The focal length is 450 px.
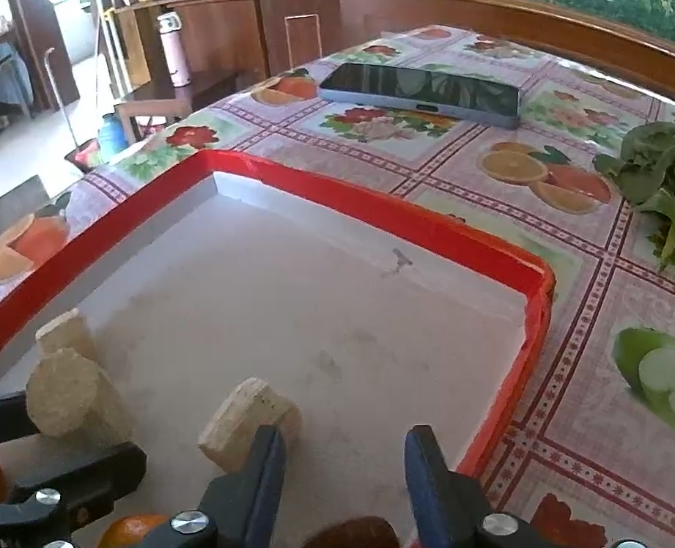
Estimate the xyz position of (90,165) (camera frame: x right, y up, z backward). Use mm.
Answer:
(-1182, 549, -1905)

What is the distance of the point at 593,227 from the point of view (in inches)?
8.87

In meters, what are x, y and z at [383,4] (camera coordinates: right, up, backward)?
(0.128, 0.775, -1.117)

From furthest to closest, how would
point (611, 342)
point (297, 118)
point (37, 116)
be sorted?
1. point (37, 116)
2. point (297, 118)
3. point (611, 342)

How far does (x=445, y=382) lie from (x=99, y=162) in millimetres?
2189

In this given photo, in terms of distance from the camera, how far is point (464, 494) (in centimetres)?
8.5

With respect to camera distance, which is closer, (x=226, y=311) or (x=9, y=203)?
(x=226, y=311)

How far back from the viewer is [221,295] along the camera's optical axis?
0.200 m

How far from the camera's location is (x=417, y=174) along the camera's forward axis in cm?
26.8

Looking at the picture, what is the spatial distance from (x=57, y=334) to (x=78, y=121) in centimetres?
307.3

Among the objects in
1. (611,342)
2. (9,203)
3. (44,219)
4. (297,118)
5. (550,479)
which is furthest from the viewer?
(9,203)

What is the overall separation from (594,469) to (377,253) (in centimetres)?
13.3

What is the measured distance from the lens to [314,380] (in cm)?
16.5

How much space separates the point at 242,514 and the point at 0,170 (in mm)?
3141

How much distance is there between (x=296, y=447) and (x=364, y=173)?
177 millimetres

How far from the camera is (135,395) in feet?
0.534

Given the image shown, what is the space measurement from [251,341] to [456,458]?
0.303ft

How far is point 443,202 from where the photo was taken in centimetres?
24.6

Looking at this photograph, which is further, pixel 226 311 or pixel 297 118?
pixel 297 118

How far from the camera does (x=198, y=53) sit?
1.414 m

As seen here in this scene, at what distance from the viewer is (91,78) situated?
3167 mm

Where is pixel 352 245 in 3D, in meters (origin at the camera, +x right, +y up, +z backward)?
(0.007, 0.014, -0.216)

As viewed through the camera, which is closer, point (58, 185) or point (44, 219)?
point (44, 219)
